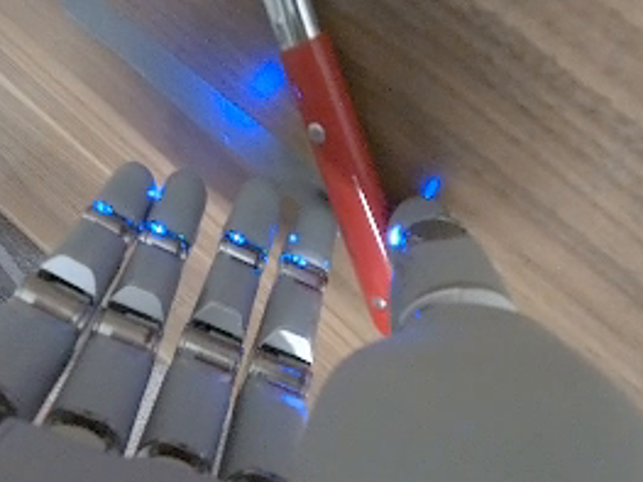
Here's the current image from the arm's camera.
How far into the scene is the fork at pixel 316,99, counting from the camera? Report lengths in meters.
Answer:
0.141 meters
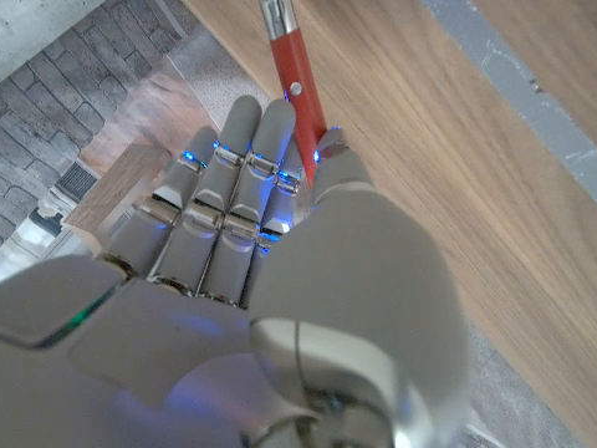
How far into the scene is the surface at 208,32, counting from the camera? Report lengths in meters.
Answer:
0.382 meters
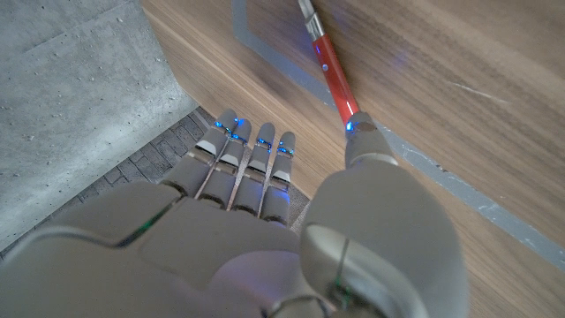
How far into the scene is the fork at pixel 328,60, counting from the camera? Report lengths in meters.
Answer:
0.152 meters
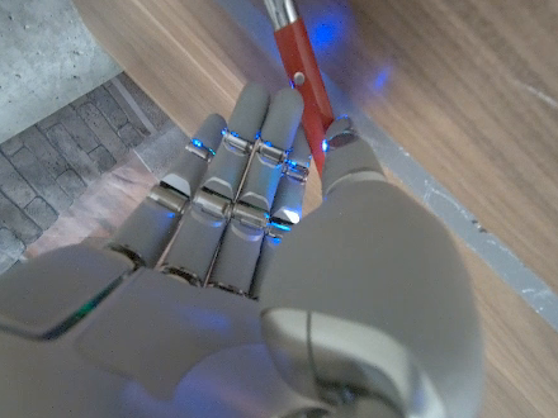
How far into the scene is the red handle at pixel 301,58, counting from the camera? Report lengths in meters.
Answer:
0.129 meters
